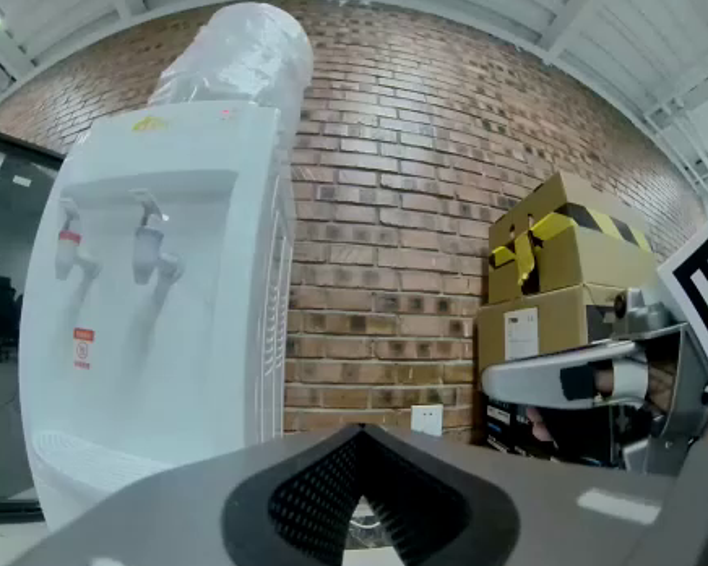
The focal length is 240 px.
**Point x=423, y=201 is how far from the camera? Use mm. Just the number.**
699

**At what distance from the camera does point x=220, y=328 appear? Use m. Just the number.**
0.181

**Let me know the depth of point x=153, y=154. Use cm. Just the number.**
19.7

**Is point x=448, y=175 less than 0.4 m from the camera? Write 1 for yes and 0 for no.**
0

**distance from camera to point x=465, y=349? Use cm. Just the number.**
61.6

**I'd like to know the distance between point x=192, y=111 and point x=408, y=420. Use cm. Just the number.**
72.0

